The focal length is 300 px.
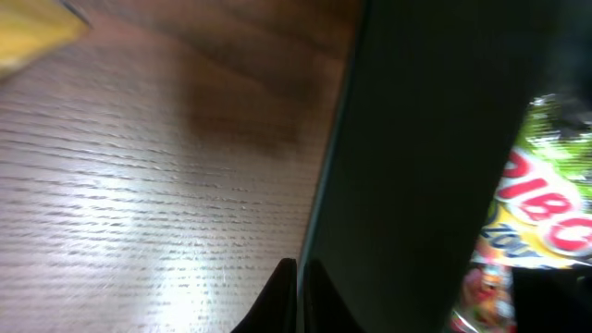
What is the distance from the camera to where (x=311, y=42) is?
0.394 feet

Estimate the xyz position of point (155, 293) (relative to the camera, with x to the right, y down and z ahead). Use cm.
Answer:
(-6.3, 5.6, 13.1)

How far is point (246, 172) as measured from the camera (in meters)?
0.128

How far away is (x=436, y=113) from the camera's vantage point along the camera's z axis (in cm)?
11.5

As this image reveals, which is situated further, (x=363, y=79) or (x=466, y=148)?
(x=363, y=79)

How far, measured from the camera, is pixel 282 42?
0.117 m

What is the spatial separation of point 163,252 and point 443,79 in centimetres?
13.3

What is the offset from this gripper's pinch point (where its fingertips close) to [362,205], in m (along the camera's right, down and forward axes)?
(0.029, -0.017, 0.036)

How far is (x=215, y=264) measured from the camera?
136 millimetres

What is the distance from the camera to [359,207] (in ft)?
0.433

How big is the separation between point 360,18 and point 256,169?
77 millimetres

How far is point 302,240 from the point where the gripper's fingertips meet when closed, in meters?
0.051

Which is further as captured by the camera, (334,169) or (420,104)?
(334,169)

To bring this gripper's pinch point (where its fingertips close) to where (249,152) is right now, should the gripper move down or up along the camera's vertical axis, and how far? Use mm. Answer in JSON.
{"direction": "up", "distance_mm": 40}

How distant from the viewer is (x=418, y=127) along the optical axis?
0.389 ft

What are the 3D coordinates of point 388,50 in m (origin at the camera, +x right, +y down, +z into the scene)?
(0.037, -0.049, 0.124)

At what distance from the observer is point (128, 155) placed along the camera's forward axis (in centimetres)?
11.2

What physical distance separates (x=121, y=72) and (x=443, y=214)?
127 mm

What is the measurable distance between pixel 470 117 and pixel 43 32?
14.3cm

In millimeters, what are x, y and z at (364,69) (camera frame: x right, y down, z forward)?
(29, -42, 129)

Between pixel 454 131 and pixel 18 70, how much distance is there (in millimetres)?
150

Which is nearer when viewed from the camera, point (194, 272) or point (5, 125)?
point (5, 125)

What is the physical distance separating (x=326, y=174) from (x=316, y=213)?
2.0 centimetres

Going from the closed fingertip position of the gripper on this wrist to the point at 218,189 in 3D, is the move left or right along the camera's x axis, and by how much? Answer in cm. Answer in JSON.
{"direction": "left", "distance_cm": 3.3}

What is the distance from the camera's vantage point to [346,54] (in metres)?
0.126
